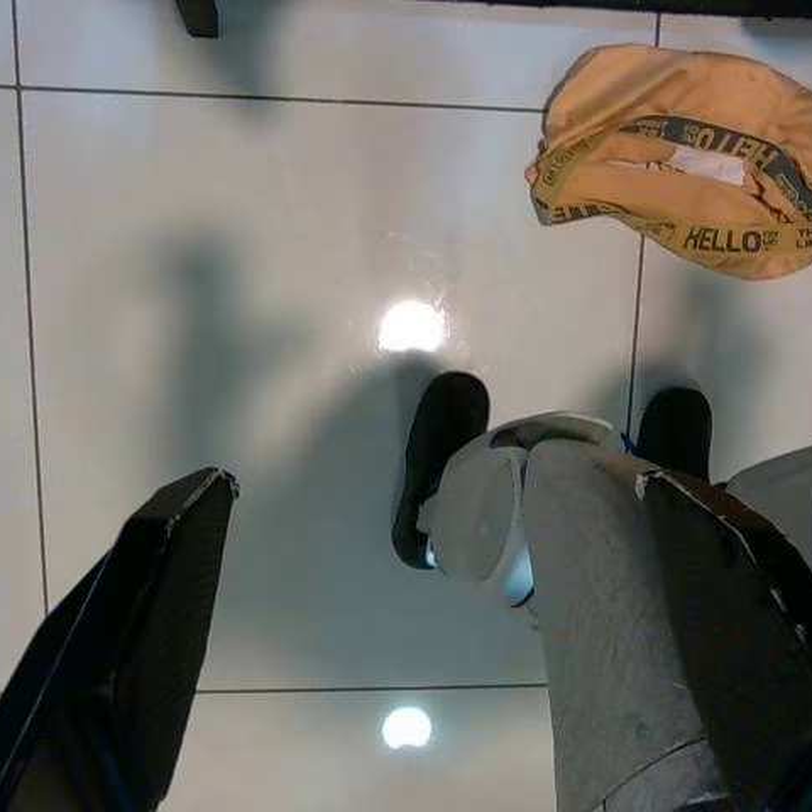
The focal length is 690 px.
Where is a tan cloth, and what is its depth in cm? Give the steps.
Location: (706, 151)
Edge pixels: (694, 259), (749, 60)
Apparent span = √((749 - 694)² + (259 - 60)²) = 206 px
True span ≈ 18.4 cm
Distance from the camera = focal length × true span / apparent span = 690 × 18.4 / 206 = 61.6 cm
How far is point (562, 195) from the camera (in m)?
0.639
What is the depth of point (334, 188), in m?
0.632
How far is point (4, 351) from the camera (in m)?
0.629
